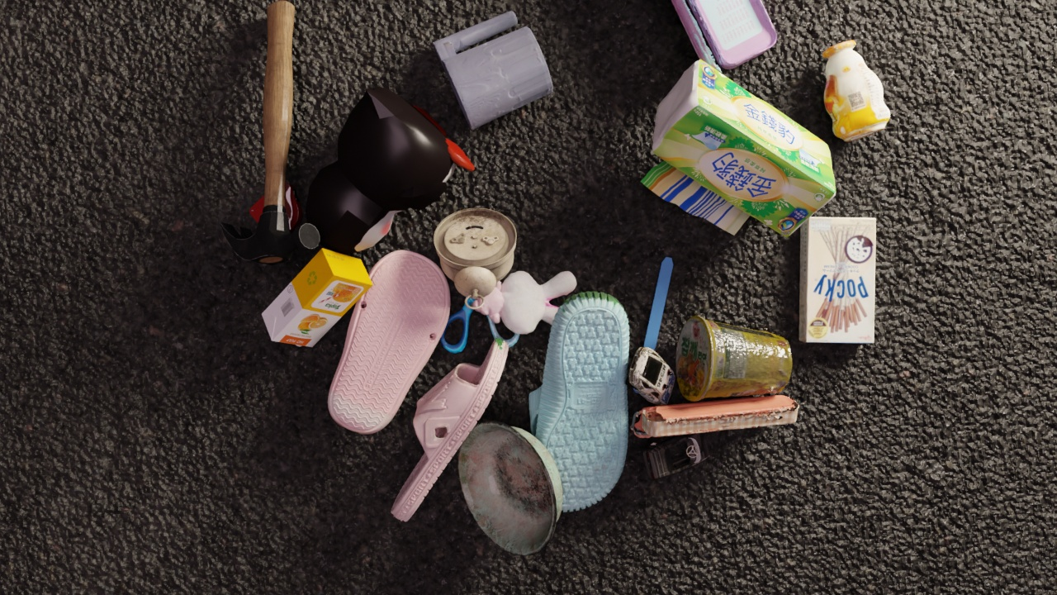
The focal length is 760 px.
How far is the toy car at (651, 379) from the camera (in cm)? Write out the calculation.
Edges: (652, 348), (652, 404)
True size ~ 6.3 cm
Size in the image = 404 - 348 = 56 px
Depth = focal length * true size / size in the image = 760 * 6.3 / 56 = 85.5 cm
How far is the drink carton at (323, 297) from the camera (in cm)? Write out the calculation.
Edges: (356, 257), (278, 342)
True size ~ 13.1 cm
Size in the image = sqrt((356 - 278)**2 + (342 - 257)**2) = 115 px
Depth = focal length * true size / size in the image = 760 * 13.1 / 115 = 86.6 cm
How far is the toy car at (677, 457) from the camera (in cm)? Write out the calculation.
Edges: (646, 465), (701, 447)
True size ~ 6.7 cm
Size in the image = sqrt((701 - 646)**2 + (465 - 447)**2) = 58 px
Depth = focal length * true size / size in the image = 760 * 6.7 / 58 = 87.8 cm
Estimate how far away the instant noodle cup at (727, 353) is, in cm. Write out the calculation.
Edges: (676, 358), (792, 358)
True size ~ 13.5 cm
Size in the image = 792 - 676 = 116 px
Depth = focal length * true size / size in the image = 760 * 13.5 / 116 = 88.4 cm
